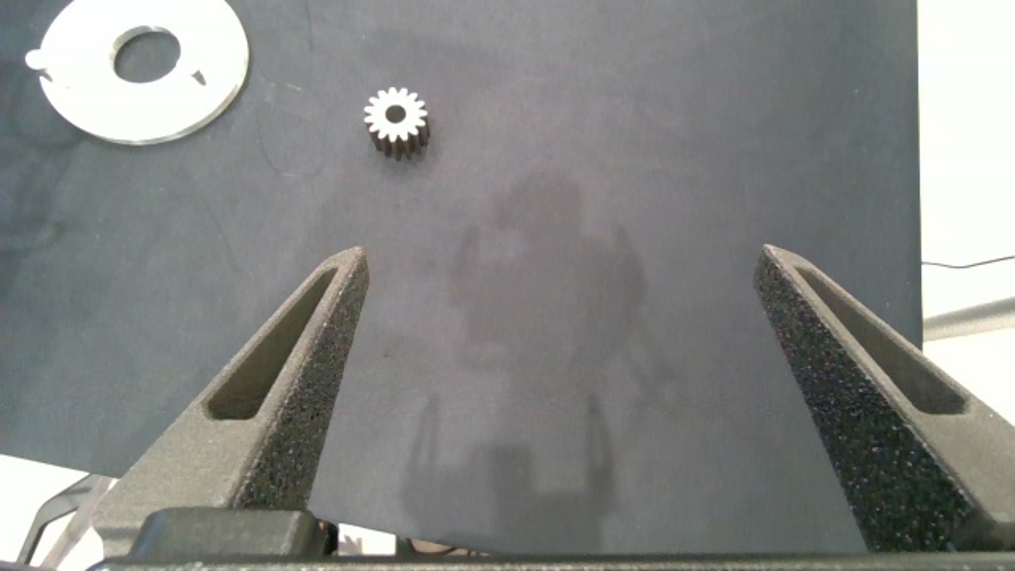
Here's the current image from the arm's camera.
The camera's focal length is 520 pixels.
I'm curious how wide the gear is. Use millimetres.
41 mm.
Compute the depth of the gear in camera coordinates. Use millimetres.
357 mm.
